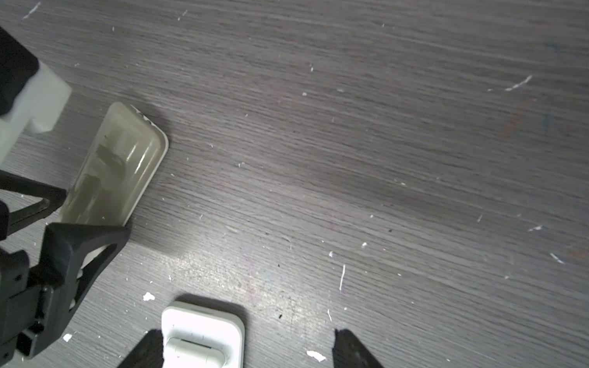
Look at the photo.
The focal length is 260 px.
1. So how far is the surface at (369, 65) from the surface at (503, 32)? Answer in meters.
Looks like 0.064 meters.
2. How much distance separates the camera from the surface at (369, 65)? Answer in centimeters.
The surface at (369, 65) sits about 16.6 centimeters away.
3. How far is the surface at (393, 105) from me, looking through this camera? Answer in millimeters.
About 167 millimeters.
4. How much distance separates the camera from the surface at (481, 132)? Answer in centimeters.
Approximately 16.4 centimeters.
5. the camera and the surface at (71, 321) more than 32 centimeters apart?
No
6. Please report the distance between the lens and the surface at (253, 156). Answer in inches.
7.0 inches, roughly.
